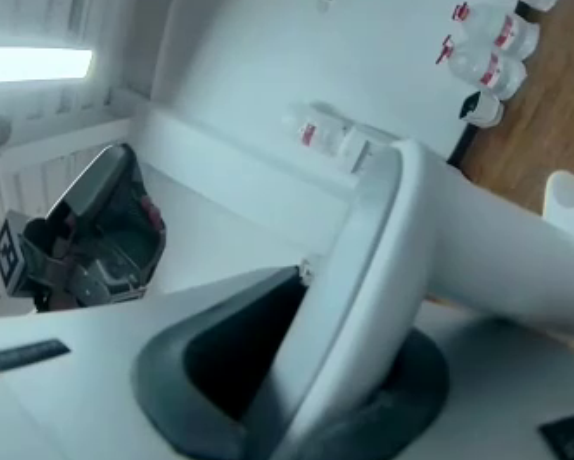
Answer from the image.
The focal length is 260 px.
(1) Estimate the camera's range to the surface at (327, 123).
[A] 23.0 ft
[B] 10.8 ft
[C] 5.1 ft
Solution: [C] 5.1 ft
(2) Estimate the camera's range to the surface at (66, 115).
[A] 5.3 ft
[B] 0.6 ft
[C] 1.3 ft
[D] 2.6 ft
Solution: [A] 5.3 ft
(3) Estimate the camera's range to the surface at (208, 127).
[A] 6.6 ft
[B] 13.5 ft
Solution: [A] 6.6 ft
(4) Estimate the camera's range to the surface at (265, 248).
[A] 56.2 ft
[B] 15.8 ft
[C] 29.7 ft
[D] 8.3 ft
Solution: [D] 8.3 ft
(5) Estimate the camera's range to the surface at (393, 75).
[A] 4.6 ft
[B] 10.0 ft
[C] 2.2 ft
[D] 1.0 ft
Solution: [A] 4.6 ft
